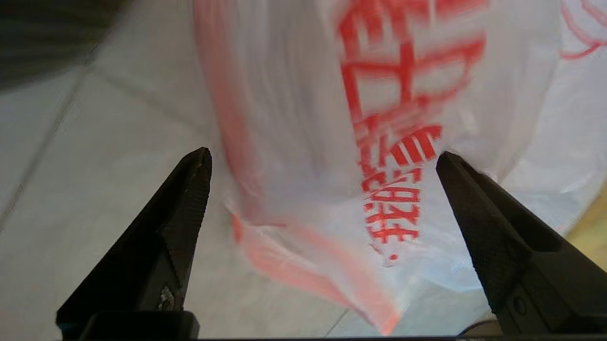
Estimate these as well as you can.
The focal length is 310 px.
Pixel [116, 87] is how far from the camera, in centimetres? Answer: Somewhere near 15.0 centimetres.
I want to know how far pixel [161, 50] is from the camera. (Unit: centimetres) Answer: About 15.3 centimetres.
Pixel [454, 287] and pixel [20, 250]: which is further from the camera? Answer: The farther one is pixel [454, 287].
